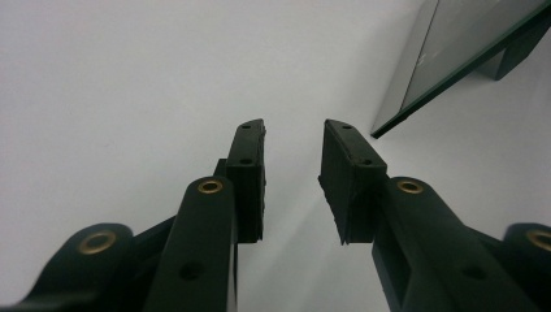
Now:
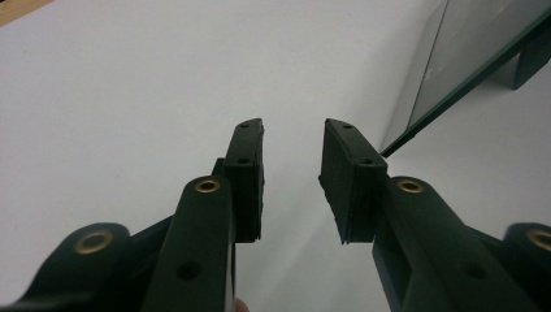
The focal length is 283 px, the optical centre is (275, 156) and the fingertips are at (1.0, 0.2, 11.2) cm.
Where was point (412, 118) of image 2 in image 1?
[405, 101]
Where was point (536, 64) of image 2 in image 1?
[517, 58]
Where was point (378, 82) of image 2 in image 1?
[372, 65]
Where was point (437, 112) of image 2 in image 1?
[429, 97]
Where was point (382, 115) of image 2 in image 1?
[374, 97]
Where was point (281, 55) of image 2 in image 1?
[276, 32]
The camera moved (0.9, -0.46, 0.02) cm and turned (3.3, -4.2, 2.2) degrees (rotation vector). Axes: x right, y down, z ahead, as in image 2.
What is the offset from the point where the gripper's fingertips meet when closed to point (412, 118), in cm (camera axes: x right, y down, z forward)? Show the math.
Same point in image 1: (405, 101)
Lens distortion: small
With the camera's turn undone = (405, 101) rotated by (-3.3, 4.2, -2.2) degrees = (428, 111)
Disparity in x = 428 - 412 = 16 px
Pixels from centre = 428 - 275 = 153 px
Depth = (focal length * move right - pixels from centre * move ahead) / disparity = (283 * 0.9 - 153 * 0.02) / 16 = (254.7 - 3.06) / 16 = 251.64 / 16 = 15.7 cm
Right of the camera = (x - centre x) * depth / focal length = (412 - 275) * 15.7 / 283 = 7.6 cm
Down from the camera = (y - centre y) * depth / focal length = (118 - 156) * 15.7 / 283 = -2.1 cm
From the fingertips = (right, down, depth) - fingertips = (7.6, -2.1, 15.7) - (1.0, 0.2, 11.2) = (6.6, -2.3, 4.5) cm
Between the fingers? no
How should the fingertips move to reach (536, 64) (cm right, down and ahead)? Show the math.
Same point in image 1: (517, 58)
Lens distortion: small, but the parallax is too slight for a reliable depth
Depth by eye: about 20.6 cm
Right of the camera = (x - centre x) * depth / focal length = (536 - 275) * 20.6 / 283 = 19.0 cm
Down from the camera = (y - centre y) * depth / focal length = (64 - 156) * 20.6 / 283 = -6.7 cm
From the fingertips = (right, down, depth) - fingertips = (19.0, -6.7, 20.6) - (1.0, 0.2, 11.2) = (18.0, -6.9, 9.4) cm
Between the fingers? no
